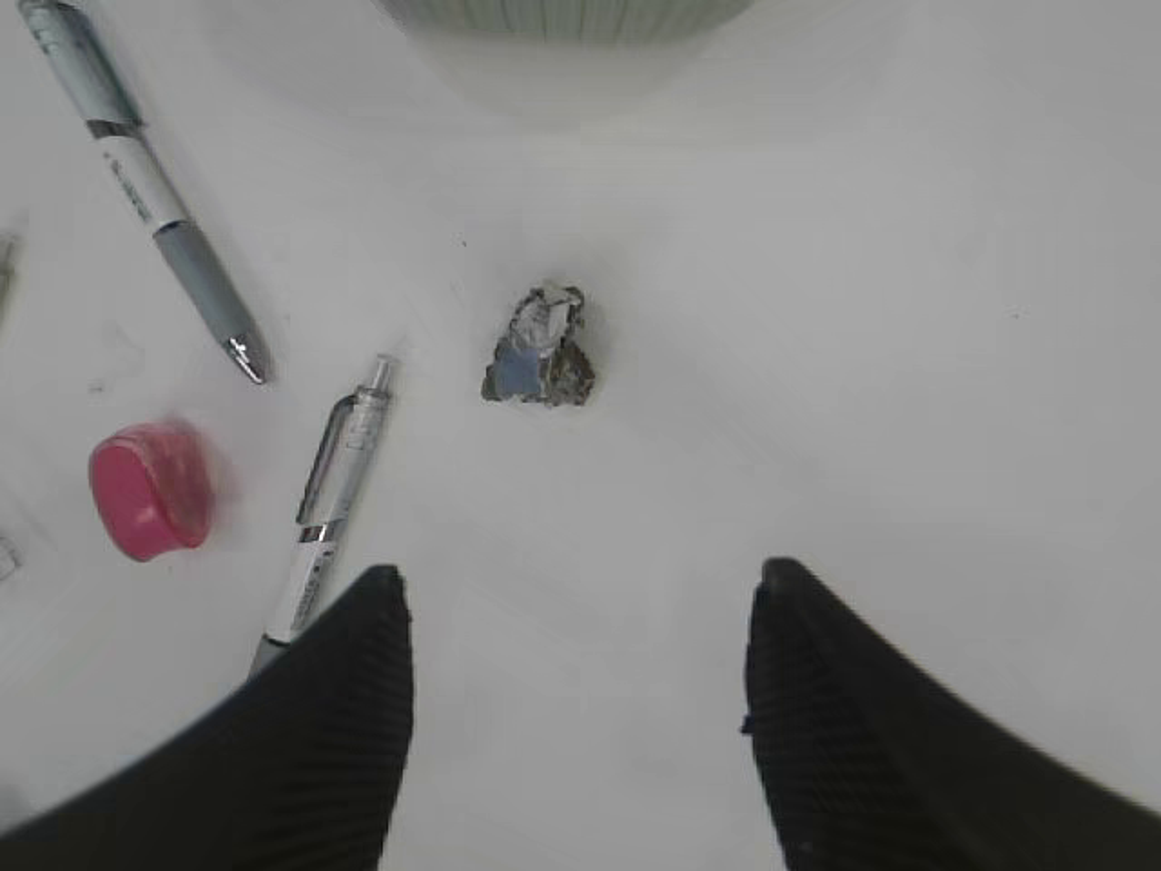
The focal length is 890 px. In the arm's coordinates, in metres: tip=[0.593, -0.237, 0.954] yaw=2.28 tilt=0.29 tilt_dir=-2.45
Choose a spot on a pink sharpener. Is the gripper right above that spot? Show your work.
Pink sharpener: at (151, 492)
Spot straight below the gripper: (562, 408)
Offset right in the image ≈ -0.118 m
Offset up in the image ≈ -0.018 m
Image right, in the arm's axes = (cos(yaw), sin(yaw)) = (cos(2.28), sin(2.28)) = (-0.651, 0.759)
Image up, in the arm's axes = (-sin(yaw), cos(yaw)) = (-0.759, -0.651)
Move = offset right × image right + offset up × image up = -0.118 × (-0.651, 0.759) + (-0.018) × (-0.759, -0.651) = (0.090, -0.078) m
Goal = tip + move = (0.593, -0.237) + (0.090, -0.078) = (0.683, -0.315) m
Length of the move = √(0.090² + (-0.078)²) = 0.119 m
Lined up (within 0.02 m)? 0.119 ≥ 0.02, so no
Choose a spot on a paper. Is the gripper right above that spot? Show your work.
Paper: at (539, 351)
Spot straight below the gripper: (562, 408)
Offset right in the image ≈ -0.007 m
Offset up in the image ≈ 0.021 m
Image right, in the arm's axes = (cos(yaw), sin(yaw)) = (cos(2.28), sin(2.28)) = (-0.651, 0.759)
Image up, in the arm's axes = (-sin(yaw), cos(yaw)) = (-0.759, -0.651)
Move = offset right × image right + offset up × image up = -0.007 × (-0.651, 0.759) + 0.021 × (-0.759, -0.651) = (-0.011, -0.019) m
Goal = tip + move = (0.593, -0.237) + (-0.011, -0.019) = (0.582, -0.256) m
Length of the move = √((-0.011)² + (-0.019)²) = 0.022 m
Lined up (within 0.02 m)? 0.022 ≥ 0.02, so no
